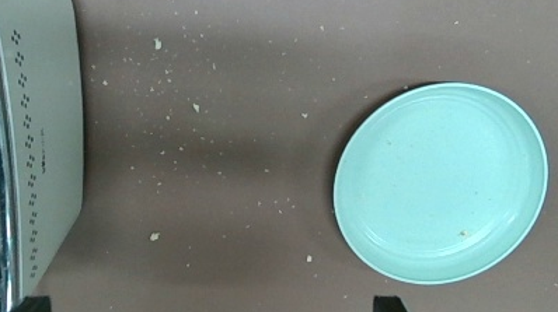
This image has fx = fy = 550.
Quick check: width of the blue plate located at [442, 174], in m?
About 0.199 m.
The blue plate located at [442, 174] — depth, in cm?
About 51.1 cm.
